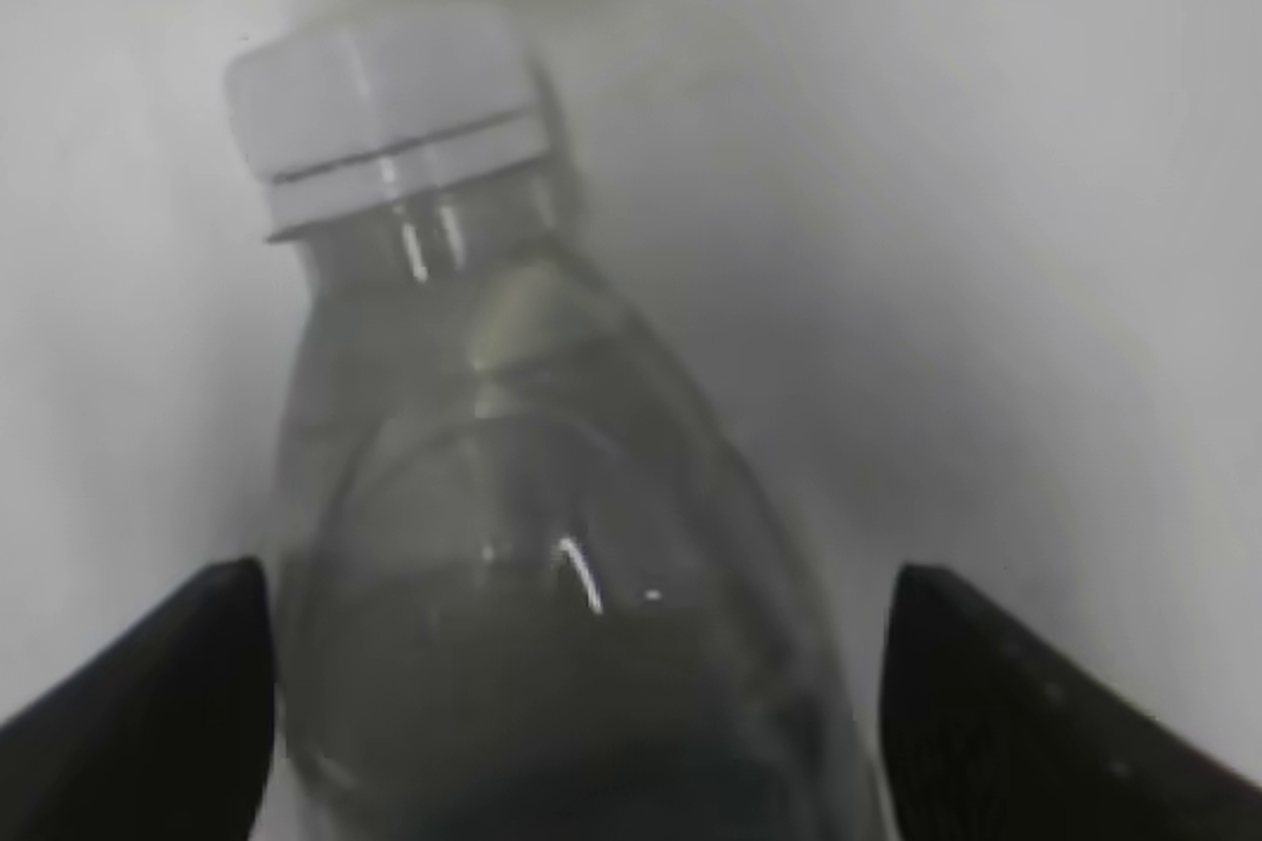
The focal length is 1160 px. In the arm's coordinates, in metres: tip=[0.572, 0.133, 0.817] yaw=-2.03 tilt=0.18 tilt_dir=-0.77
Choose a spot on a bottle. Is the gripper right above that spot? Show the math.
Bottle: pixel (568, 728)
Going straight down, the gripper lands at: (569, 629)
Gap right in the picture ≈ 0.000 m
Gap up in the picture ≈ -0.010 m
Picture right, in the arm's axes = (cos(yaw), sin(yaw)) = (cos(-2.03), sin(-2.03)) = (-0.443, -0.896)
Picture up, in the arm's axes = (-sin(yaw), cos(yaw)) = (0.896, -0.443)
Move = gap right × picture right + gap up × picture up = 0.000 × (-0.443, -0.896) + (-0.010) × (0.896, -0.443) = (-0.009, 0.004) m
New position = tip + move = (0.572, 0.133) + (-0.009, 0.004) = (0.563, 0.137) m
Distance to move = √((-0.009)² + 0.004²) = 0.010 m
Lined up (within 0.02 m)? 0.010 < 0.02, so yes
